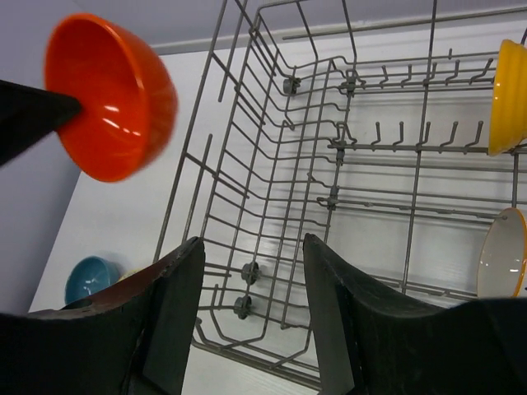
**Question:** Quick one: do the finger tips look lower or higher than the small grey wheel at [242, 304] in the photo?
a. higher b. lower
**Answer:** a

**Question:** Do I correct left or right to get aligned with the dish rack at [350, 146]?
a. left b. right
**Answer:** b

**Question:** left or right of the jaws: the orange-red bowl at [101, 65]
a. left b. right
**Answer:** a

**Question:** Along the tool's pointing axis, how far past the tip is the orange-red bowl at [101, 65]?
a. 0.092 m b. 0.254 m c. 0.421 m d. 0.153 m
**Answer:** d

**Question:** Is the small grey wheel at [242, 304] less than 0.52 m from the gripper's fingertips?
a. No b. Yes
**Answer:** b

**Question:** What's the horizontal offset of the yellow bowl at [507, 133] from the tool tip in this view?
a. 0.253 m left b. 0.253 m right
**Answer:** b

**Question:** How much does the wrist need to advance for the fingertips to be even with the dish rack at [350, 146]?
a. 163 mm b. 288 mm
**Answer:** b

